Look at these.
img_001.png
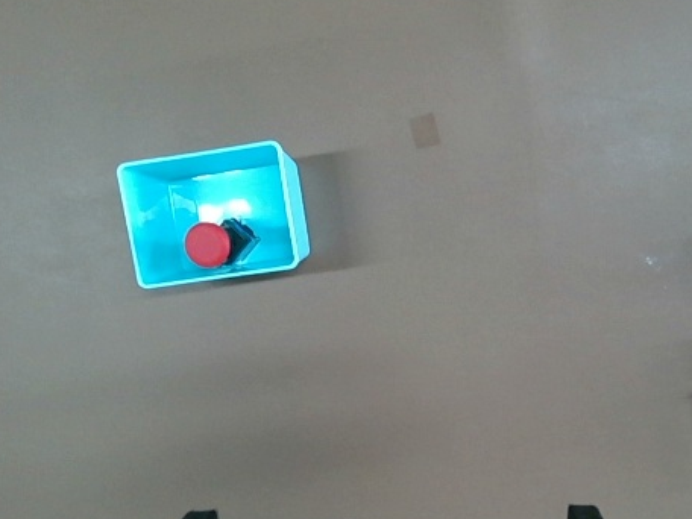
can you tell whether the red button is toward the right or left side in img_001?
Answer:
Left.
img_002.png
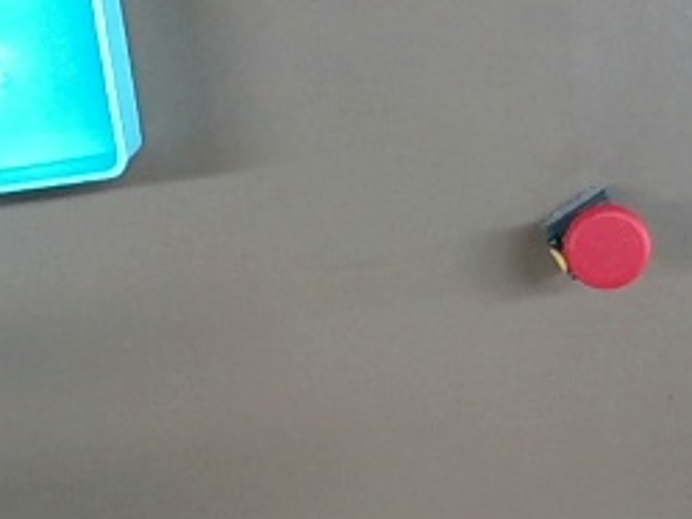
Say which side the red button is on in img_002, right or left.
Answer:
Right.
